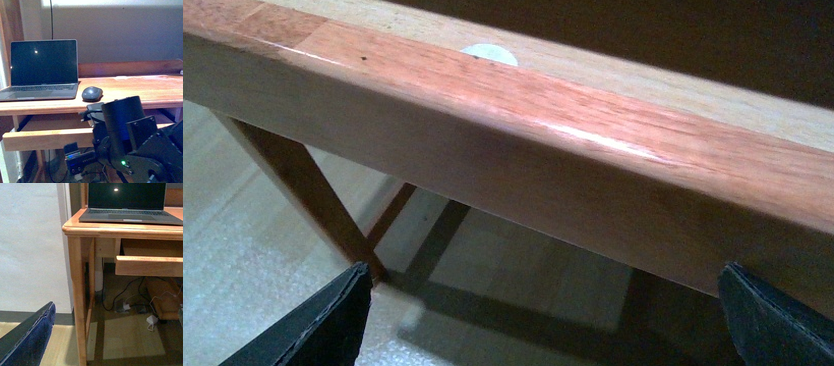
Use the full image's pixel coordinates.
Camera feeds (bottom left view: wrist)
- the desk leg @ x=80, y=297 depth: 21.2 in
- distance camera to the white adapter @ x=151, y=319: 40.3 in
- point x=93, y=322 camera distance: 41.5 in
